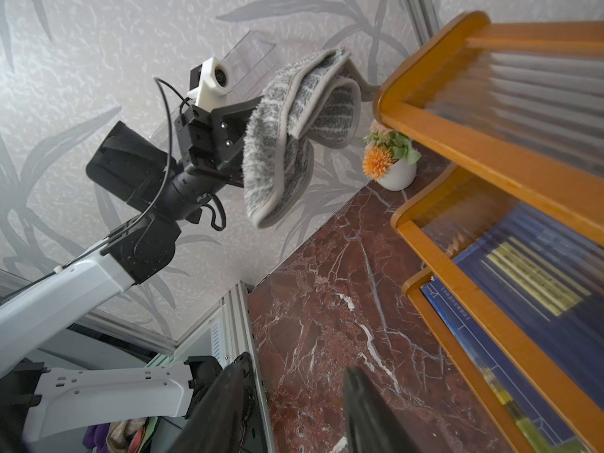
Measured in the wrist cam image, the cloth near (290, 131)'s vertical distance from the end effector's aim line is 2.4 in up.
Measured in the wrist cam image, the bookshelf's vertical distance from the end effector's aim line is 2.4 in up.
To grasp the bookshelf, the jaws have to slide right.
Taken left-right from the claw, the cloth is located 0.1 in left.
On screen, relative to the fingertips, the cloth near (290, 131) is higher.
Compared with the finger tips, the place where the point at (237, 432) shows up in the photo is lower.
